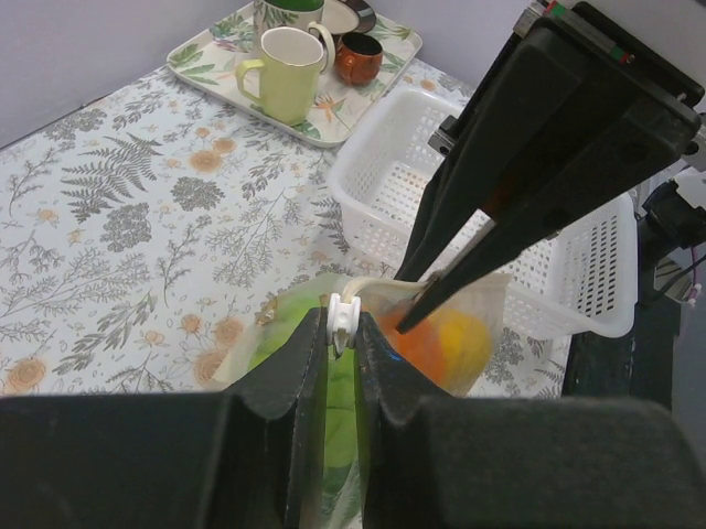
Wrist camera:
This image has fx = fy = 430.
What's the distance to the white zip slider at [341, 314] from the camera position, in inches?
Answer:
Roughly 5.1 in from the viewpoint.
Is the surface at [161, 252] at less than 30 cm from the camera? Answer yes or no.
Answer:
no
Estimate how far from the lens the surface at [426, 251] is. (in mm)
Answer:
Maybe 178 mm.
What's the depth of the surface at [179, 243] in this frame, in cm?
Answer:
48.7 cm.
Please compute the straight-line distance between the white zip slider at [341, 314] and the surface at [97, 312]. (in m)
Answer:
It comes to 0.380 m.
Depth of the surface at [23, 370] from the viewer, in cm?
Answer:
Roughly 37.7 cm from the viewpoint.
